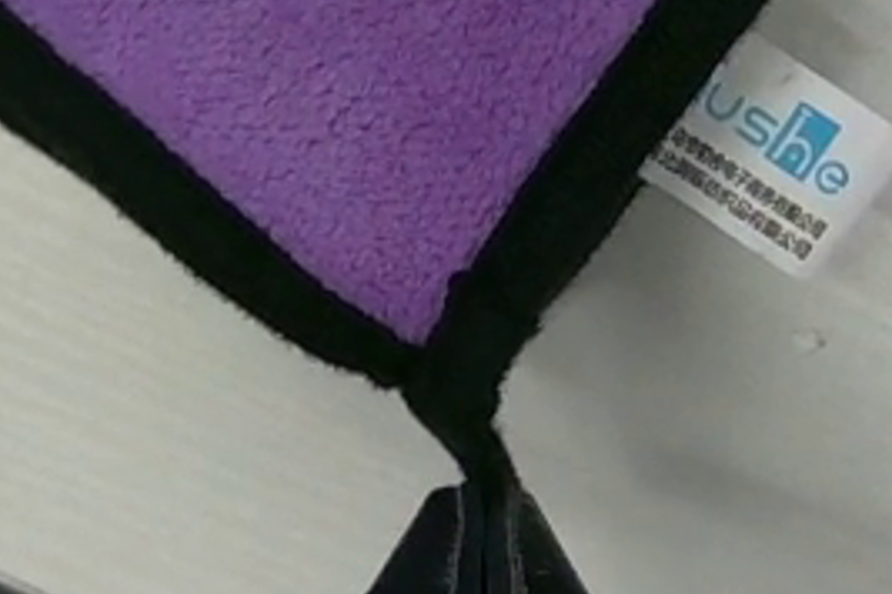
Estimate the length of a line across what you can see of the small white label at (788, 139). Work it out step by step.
Physical span ≈ 2.3 cm
Edge pixels: (725, 231), (827, 83)
Span in the image = √((827 - 725)² + (231 - 83)²) = 180 px
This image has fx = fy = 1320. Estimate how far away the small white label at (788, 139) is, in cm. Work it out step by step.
Distance from the camera = focal length × physical span / span in the image = 1320 × 2.3 / 180 = 16.9 cm
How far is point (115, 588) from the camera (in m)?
0.215
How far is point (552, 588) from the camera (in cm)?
11.0
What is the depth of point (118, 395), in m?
0.201
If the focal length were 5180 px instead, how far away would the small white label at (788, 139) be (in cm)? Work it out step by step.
Distance from the camera = focal length × physical span / span in the image = 5180 × 2.3 / 180 = 66.2 cm
